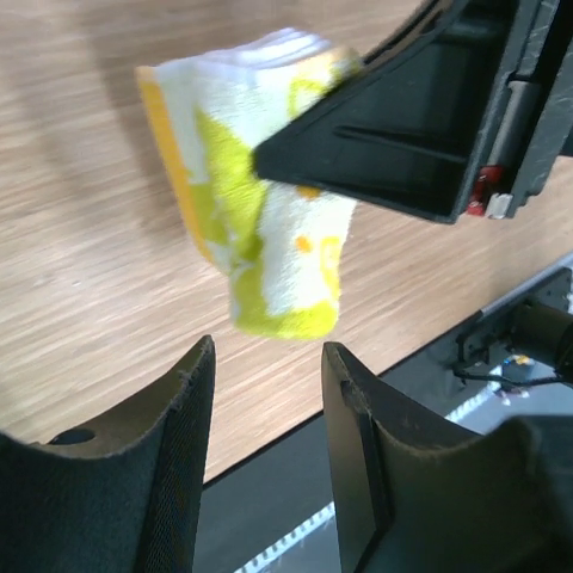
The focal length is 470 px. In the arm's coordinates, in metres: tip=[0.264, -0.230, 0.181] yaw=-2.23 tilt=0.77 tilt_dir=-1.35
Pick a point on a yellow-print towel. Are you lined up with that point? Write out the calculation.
Yellow-print towel: pixel (272, 235)
Going straight down, the gripper lands at: (128, 245)
Gap right in the picture ≈ 0.028 m
Gap up in the picture ≈ 0.024 m
Picture right, in the arm's axes = (cos(yaw), sin(yaw)) = (cos(-2.23), sin(-2.23)) = (-0.612, -0.790)
Picture up, in the arm's axes = (-sin(yaw), cos(yaw)) = (0.790, -0.612)
Move = gap right × picture right + gap up × picture up = 0.028 × (-0.612, -0.790) + 0.024 × (0.790, -0.612) = (0.002, -0.037) m
Target = tip + move = (0.264, -0.230) + (0.002, -0.037) = (0.266, -0.267) m
Length of the move = √(0.002² + (-0.037)²) = 0.037 m
Lined up (within 0.02 m)? 0.037 ≥ 0.02, so no
